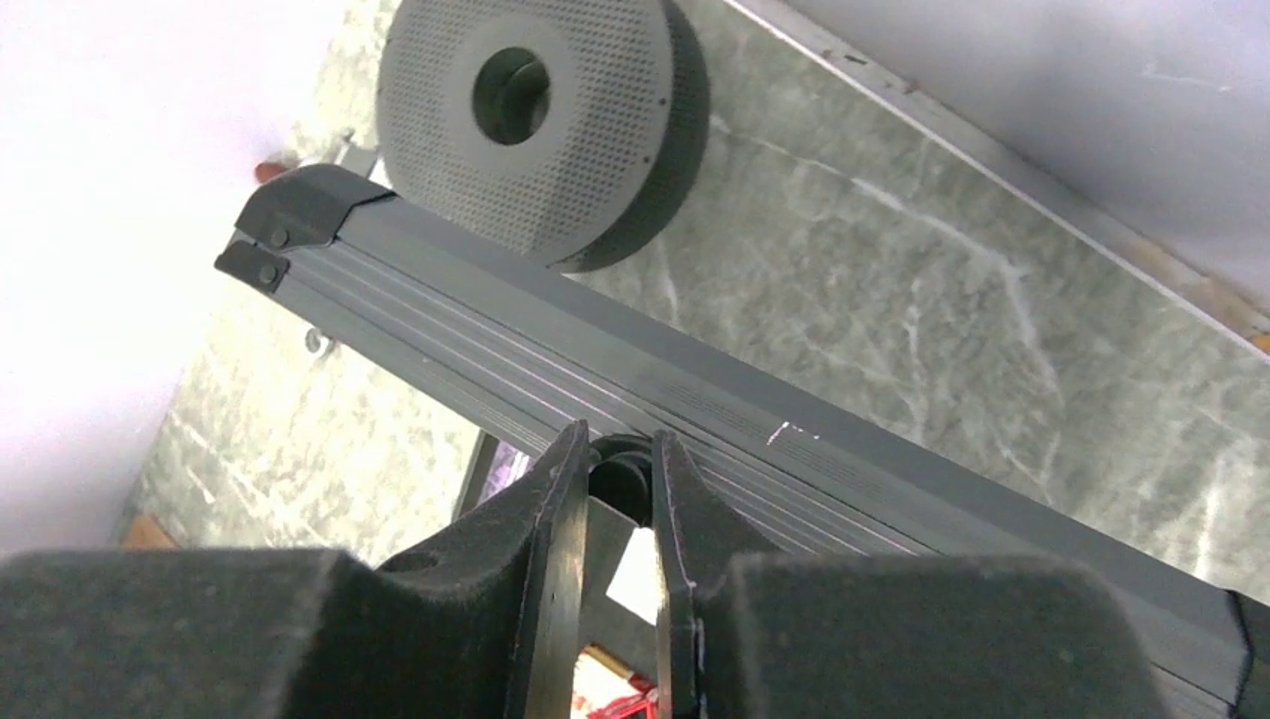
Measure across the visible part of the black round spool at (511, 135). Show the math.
Real size ≈ 20.5 cm
Edge pixels: (379, 135), (706, 135)
Size in the image = 706 - 379 = 327 px
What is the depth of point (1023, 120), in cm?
30.5
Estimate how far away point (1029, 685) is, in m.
0.029
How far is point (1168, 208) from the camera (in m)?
0.283
